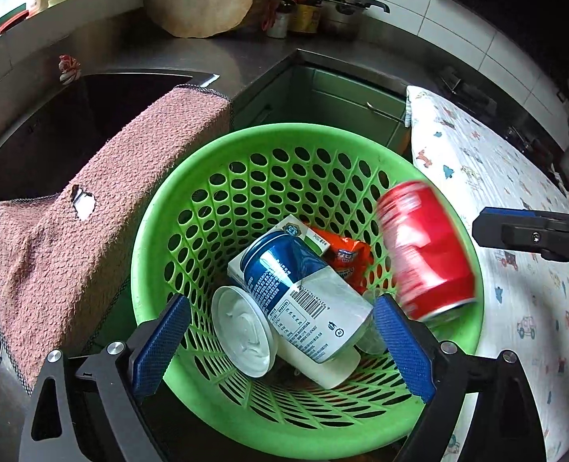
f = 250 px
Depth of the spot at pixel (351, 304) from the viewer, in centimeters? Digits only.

17.5

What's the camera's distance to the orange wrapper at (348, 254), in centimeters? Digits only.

29.4

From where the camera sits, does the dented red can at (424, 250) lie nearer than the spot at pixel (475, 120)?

Yes.

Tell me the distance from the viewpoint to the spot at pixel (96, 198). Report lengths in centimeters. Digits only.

17.4

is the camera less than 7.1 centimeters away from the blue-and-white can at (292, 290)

No.

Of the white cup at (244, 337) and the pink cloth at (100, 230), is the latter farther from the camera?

No.

